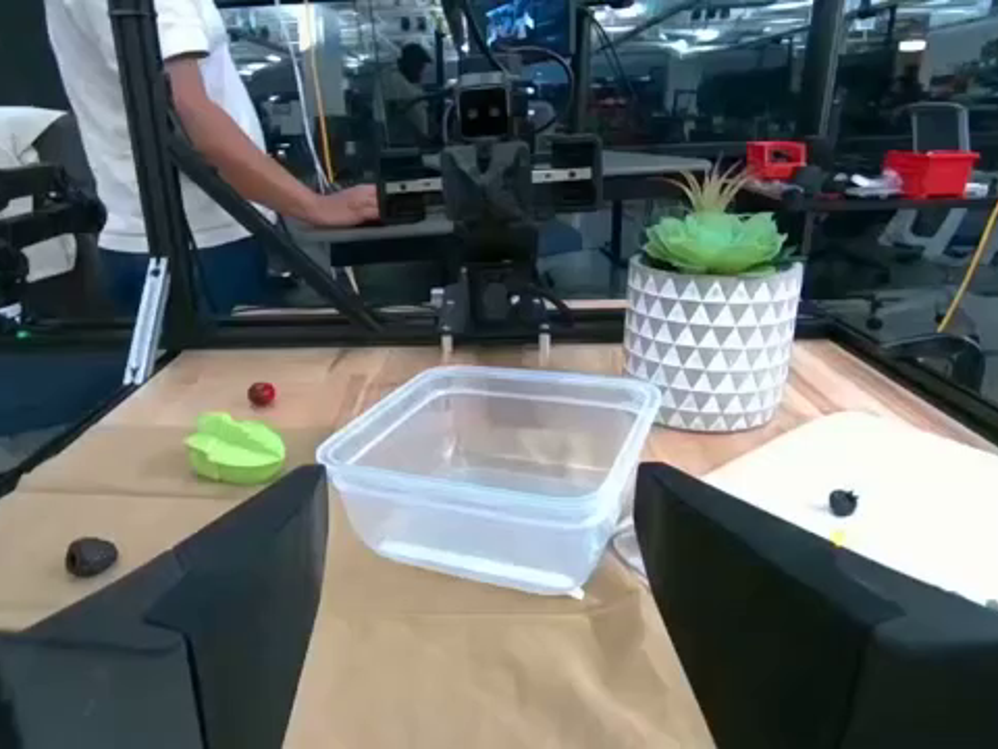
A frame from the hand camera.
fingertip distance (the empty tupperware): 387 mm
